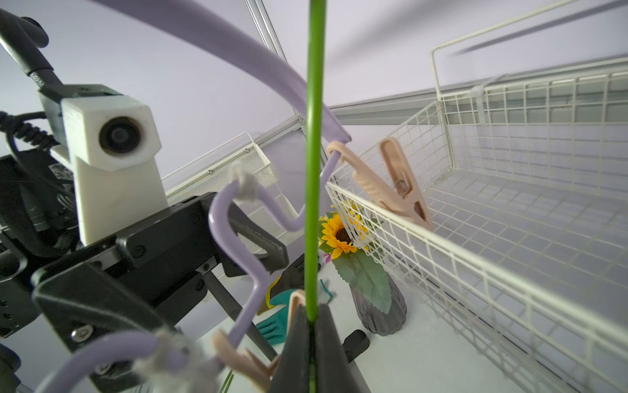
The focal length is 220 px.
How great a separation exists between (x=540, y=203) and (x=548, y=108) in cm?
11.8

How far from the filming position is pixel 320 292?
0.600m

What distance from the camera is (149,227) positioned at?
0.136 m

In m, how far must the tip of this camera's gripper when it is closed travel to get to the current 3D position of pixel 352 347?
0.422

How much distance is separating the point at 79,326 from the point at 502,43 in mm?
326

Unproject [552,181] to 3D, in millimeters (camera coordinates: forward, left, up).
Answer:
(208, -230, 8)

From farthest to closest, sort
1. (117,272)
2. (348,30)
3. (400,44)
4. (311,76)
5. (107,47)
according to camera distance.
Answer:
(107,47) → (348,30) → (400,44) → (117,272) → (311,76)

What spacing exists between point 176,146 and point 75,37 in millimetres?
269

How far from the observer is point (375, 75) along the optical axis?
32.8 centimetres

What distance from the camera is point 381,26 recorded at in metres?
0.277

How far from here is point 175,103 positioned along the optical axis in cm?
55.2

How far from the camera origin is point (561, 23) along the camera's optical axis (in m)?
0.150

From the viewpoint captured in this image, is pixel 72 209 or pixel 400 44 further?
pixel 400 44

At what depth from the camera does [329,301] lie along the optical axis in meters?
0.573

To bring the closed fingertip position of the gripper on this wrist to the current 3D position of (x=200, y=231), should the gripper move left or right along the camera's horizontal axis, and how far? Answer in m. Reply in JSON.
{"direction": "left", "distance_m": 0.085}

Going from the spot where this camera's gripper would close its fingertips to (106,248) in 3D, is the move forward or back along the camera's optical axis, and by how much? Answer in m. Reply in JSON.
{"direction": "forward", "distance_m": 0.036}

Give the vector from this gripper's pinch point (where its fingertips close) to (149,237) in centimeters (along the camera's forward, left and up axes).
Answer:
(4.1, 10.0, 2.4)

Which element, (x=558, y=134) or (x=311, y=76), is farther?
(x=558, y=134)

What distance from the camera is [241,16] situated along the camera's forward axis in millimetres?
560

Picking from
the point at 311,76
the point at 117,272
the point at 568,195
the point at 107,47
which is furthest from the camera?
the point at 107,47

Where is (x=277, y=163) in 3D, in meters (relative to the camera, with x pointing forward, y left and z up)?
(0.689, 0.101, 0.082)

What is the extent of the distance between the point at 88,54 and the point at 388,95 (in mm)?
635

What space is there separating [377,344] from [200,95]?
67.6cm

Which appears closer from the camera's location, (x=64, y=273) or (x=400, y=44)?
(x=64, y=273)

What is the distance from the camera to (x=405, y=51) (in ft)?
0.867

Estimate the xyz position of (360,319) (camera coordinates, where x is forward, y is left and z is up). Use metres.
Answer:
(0.472, -0.109, -0.255)

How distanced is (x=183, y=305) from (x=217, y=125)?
0.526 m
